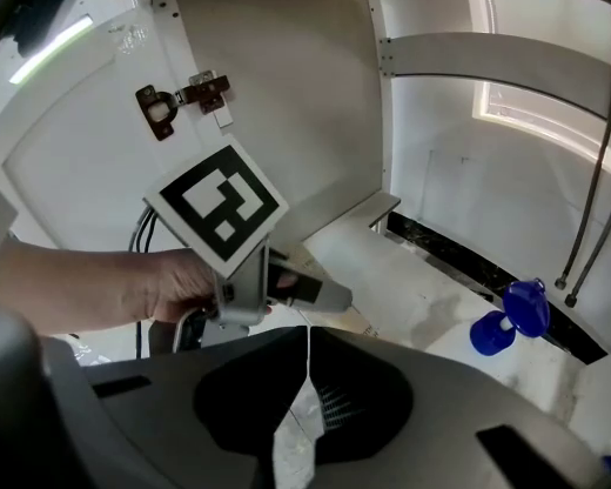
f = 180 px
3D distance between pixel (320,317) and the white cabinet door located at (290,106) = 32 cm
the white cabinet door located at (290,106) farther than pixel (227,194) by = 13 cm
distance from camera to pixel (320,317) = 26 cm
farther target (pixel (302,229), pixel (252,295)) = Pixel (302,229)
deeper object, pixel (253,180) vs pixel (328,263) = Pixel (328,263)
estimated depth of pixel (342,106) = 27 cm
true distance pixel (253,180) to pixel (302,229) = 27 cm
